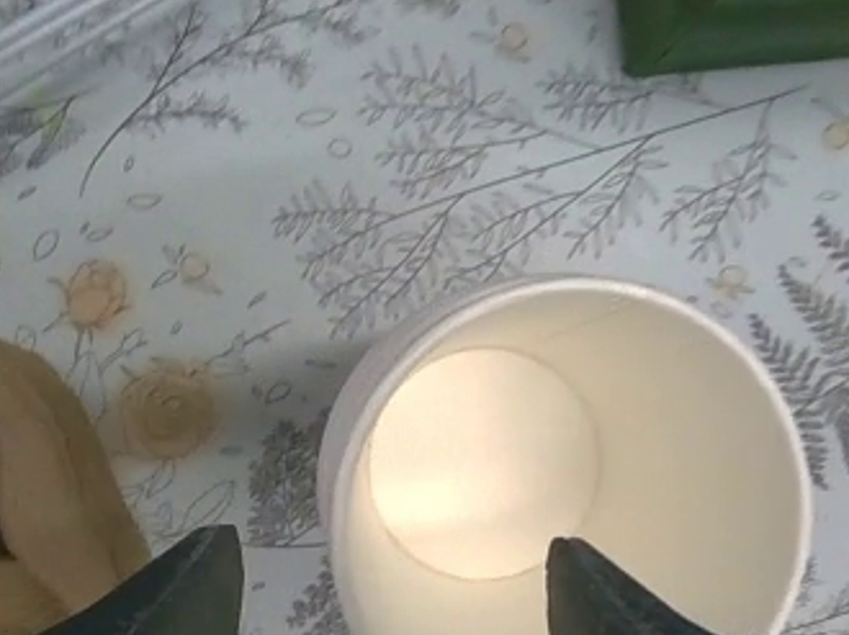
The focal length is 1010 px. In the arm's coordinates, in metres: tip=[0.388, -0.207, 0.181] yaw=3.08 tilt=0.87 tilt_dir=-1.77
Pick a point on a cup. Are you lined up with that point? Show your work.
Cup: pixel (536, 412)
Going straight down, the gripper lands at: (315, 485)
Offset right in the picture: about 0.053 m
Offset up in the picture: about 0.022 m
Picture right, in the arm's axes = (cos(yaw), sin(yaw)) = (cos(3.08), sin(3.08)) = (-0.998, 0.062)
Picture up, in the arm's axes = (-sin(yaw), cos(yaw)) = (-0.062, -0.998)
Move = offset right * picture right + offset up * picture up = 0.053 * (-0.998, 0.062) + 0.022 * (-0.062, -0.998) = (-0.054, -0.019) m
New position = tip + move = (0.388, -0.207) + (-0.054, -0.019) = (0.334, -0.226) m
Distance to move = sqrt((-0.054)^2 + (-0.019)^2) = 0.057 m
Lined up (within 0.02 m)? 0.057 >= 0.02, so no
